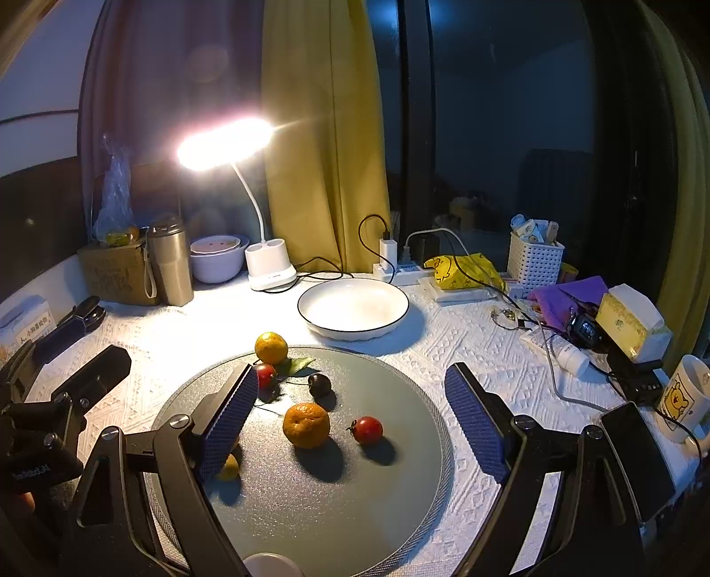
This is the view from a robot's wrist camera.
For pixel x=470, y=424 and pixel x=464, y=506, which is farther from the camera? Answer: I'd go with pixel x=464, y=506.
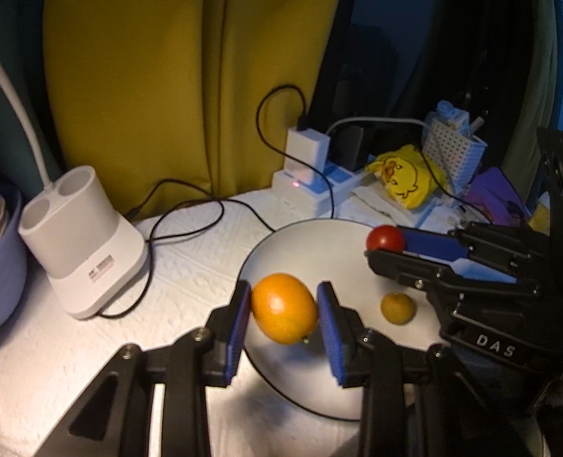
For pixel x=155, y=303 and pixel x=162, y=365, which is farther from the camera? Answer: I'd go with pixel x=155, y=303.
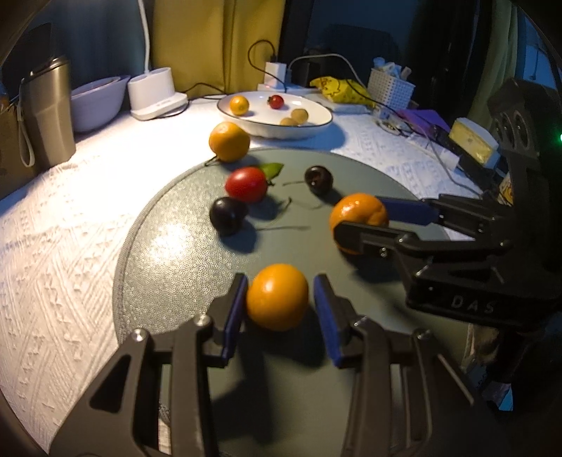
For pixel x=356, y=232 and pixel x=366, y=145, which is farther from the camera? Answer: I'd go with pixel x=366, y=145.
